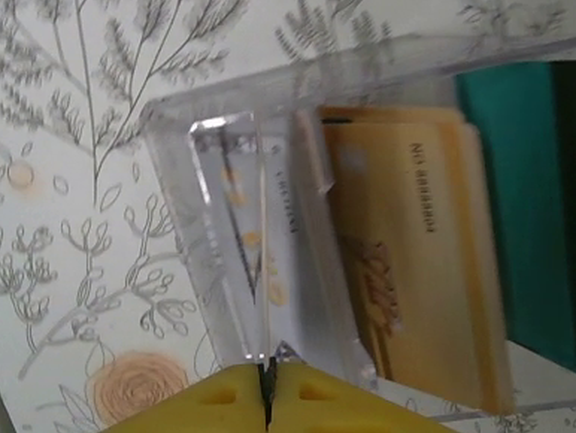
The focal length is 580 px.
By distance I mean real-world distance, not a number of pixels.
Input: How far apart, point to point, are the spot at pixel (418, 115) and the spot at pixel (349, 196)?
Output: 1.3 in
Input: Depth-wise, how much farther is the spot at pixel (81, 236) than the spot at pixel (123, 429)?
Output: 5.1 in
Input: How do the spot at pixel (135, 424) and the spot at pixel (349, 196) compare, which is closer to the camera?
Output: The spot at pixel (135, 424)
